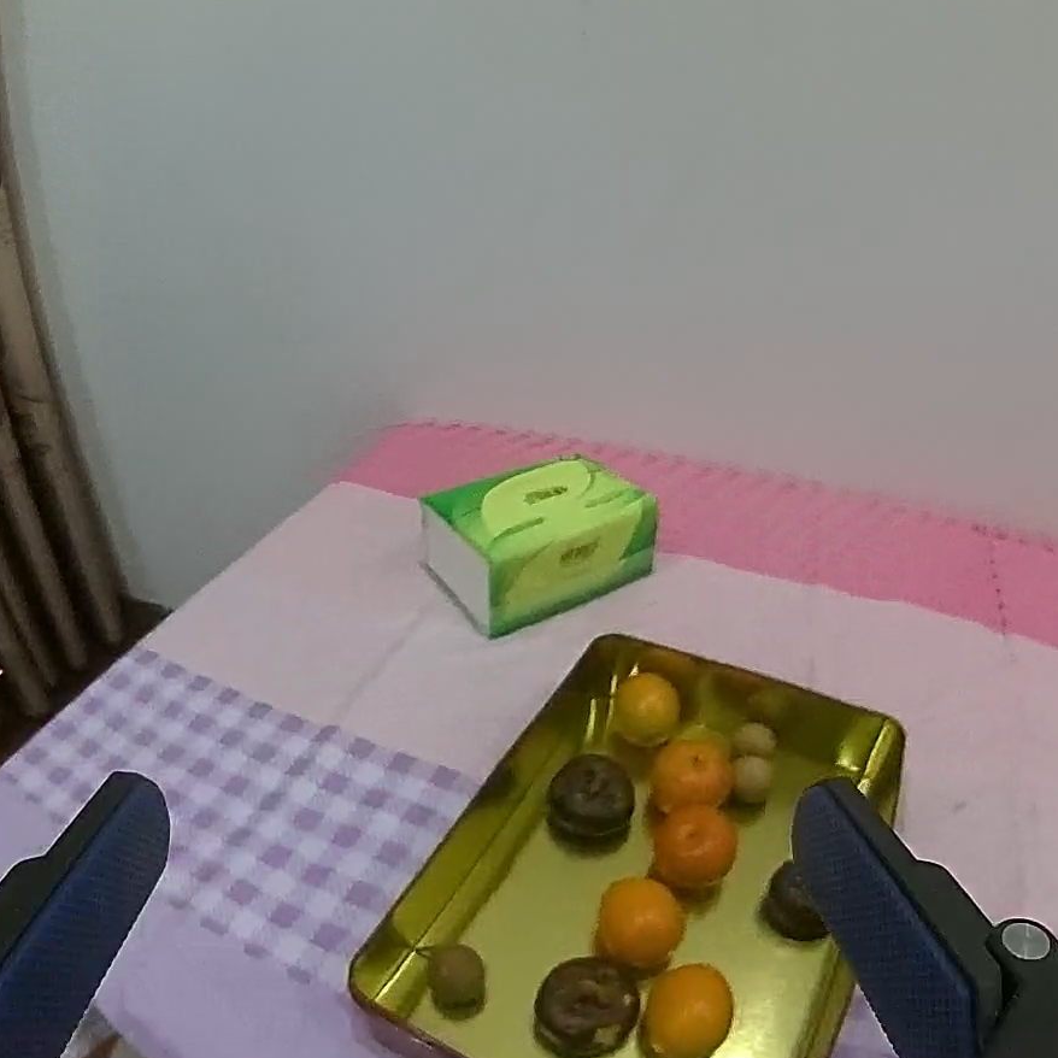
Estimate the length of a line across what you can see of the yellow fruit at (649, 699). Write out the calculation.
Actual size ~ 4.0 cm
Edge pixels: (632, 744), (660, 674)
Size in pixels = sqrt((660 - 632)**2 + (744 - 674)**2) = 75 px
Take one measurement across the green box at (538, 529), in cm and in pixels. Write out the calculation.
Actual size ~ 10.2 cm
Edge pixels: (521, 469), (563, 611)
Size in pixels = sqrt((563 - 521)**2 + (611 - 469)**2) = 148 px
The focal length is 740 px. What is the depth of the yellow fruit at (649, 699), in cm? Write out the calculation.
Distance = focal length * actual size / size in pixels = 740 * 4.0 / 75 = 39.5 cm
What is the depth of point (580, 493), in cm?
48.9
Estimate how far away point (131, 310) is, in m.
0.864
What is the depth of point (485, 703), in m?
0.419
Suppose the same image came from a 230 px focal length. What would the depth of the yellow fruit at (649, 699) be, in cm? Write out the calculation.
Distance = focal length * actual size / size in pixels = 230 * 4.0 / 75 = 12.3 cm
